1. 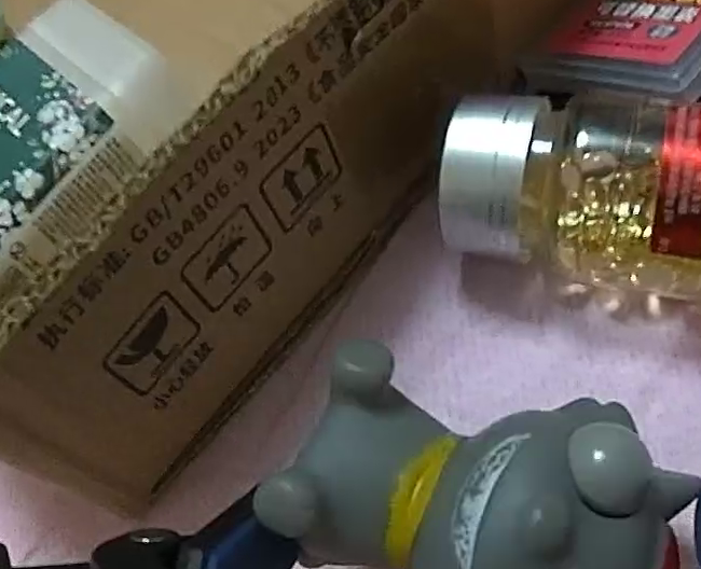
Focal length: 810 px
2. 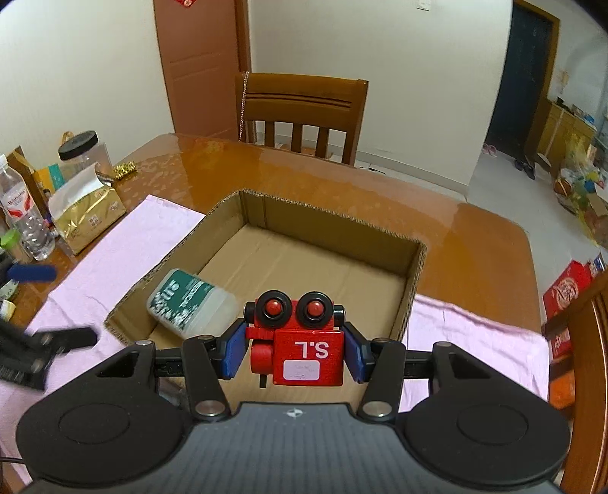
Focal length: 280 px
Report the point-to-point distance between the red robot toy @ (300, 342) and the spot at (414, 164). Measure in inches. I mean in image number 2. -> roughly 83.1 in
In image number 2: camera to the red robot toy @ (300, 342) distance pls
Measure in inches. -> roughly 4.8 in
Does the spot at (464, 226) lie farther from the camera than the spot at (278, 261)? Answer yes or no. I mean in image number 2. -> yes
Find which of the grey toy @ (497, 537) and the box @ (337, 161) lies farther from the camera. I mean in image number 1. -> the box
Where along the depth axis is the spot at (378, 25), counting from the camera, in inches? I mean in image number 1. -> roughly 6.5 in
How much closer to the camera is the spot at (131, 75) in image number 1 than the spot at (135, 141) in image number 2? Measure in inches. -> 41.0 in
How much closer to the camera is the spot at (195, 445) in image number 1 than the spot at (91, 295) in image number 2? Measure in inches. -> 5.7 in
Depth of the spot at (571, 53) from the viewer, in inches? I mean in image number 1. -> roughly 8.0 in
